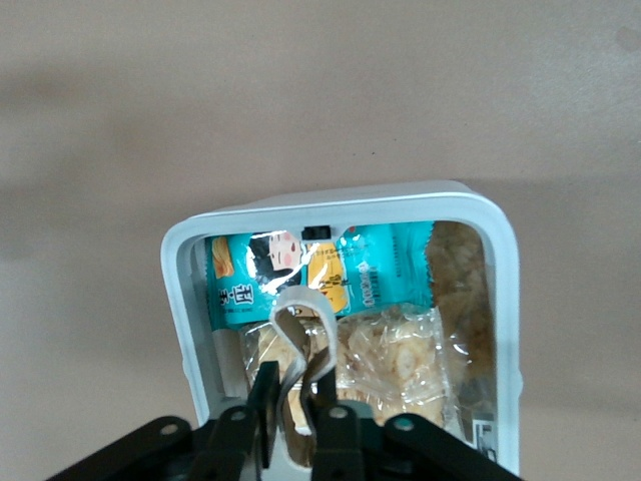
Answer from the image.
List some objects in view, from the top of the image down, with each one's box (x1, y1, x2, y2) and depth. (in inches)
white plastic bin: [161, 180, 522, 479]; 6.6 in
blue snack packet: [205, 221, 433, 329]; 6.7 in
clear wrapped snack: [427, 221, 496, 442]; 7.5 in
clear wrapped snack: [243, 304, 459, 434]; 6.6 in

